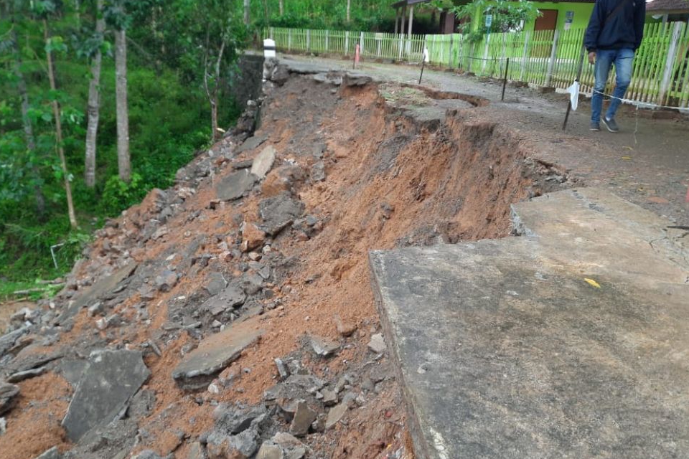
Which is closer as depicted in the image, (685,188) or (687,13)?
(685,188)

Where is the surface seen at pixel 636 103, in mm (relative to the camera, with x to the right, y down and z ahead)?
(2727, -1175, 4966)

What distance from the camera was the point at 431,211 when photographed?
19.0 feet

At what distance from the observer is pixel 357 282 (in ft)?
14.9

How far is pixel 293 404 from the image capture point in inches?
127

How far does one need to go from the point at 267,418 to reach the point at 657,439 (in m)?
2.28

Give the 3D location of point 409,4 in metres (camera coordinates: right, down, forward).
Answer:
(2.89, -10.03, 23.65)

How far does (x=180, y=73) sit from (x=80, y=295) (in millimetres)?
9013

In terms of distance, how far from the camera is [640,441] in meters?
1.52

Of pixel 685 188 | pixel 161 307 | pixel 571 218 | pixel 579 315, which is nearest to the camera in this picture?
pixel 579 315

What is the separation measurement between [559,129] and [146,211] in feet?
26.5

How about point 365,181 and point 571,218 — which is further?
point 365,181

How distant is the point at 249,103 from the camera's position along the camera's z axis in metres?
14.3

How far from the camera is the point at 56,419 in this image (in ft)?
16.8

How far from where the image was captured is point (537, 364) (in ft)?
6.03

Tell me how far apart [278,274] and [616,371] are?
4.82 meters

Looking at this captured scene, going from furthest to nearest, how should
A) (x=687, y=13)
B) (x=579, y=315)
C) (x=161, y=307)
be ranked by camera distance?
(x=687, y=13), (x=161, y=307), (x=579, y=315)

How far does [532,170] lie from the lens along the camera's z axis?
4.71m

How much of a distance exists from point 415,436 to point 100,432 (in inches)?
152

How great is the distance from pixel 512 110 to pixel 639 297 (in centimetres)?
558

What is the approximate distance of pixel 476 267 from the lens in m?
2.55

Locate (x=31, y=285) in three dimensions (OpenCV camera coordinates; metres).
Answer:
(-6.59, 1.18, 11.17)

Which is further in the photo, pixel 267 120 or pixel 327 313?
pixel 267 120
